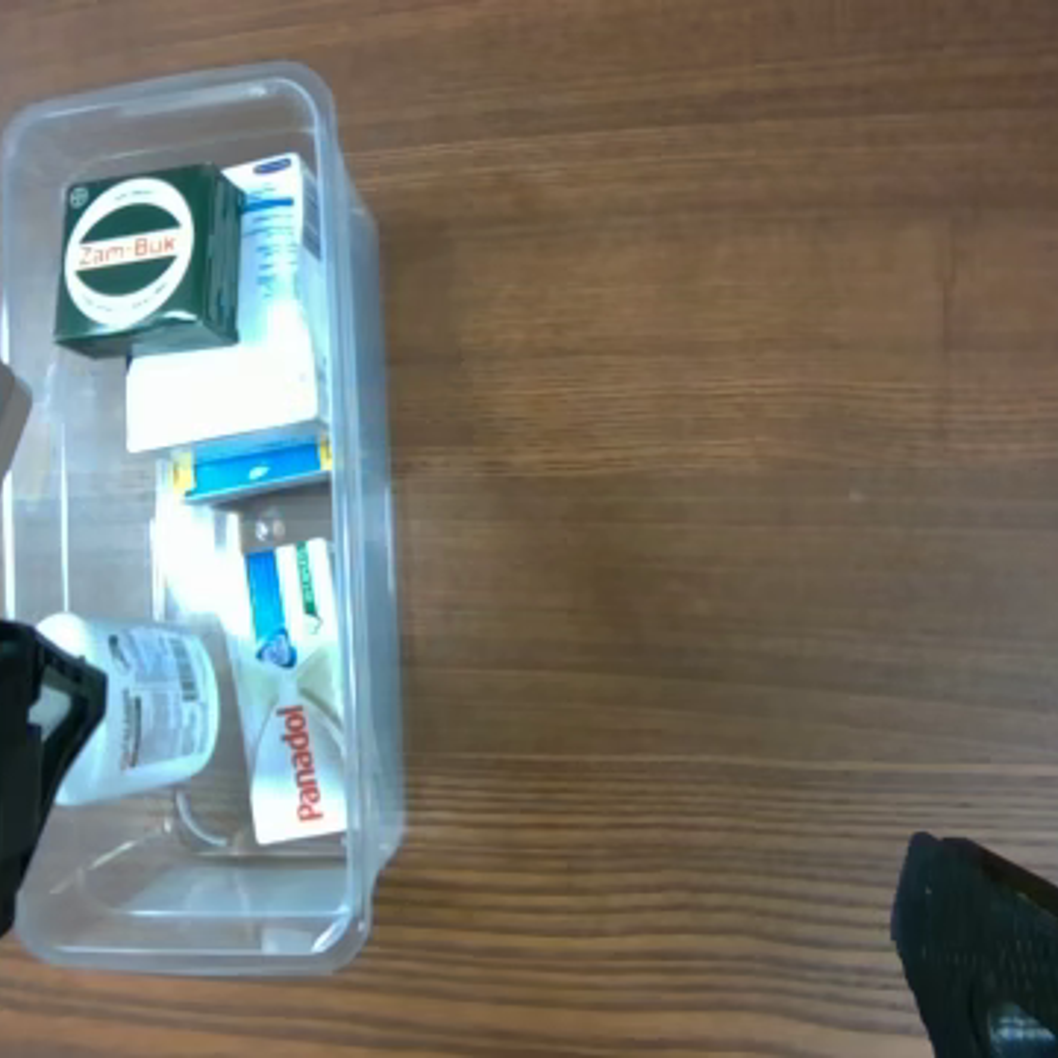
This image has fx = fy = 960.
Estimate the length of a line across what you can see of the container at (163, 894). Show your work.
Physical size ≈ 31.7 cm
Opposite edges: (181, 77), (215, 973)
Size in pixels = sqrt((215 - 181)^2 + (973 - 77)^2) = 897 px
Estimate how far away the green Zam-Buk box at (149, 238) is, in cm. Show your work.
Physical size ≈ 6.4 cm
Opposite edges: (144, 350), (152, 174)
Size in pixels = sqrt((152 - 144)^2 + (350 - 174)^2) = 176 px
Depth = focal length * physical size / size in pixels = 960 * 6.4 / 176 = 34.9 cm
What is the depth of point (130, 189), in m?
0.350
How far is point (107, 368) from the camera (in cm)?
43.3
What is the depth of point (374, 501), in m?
0.405
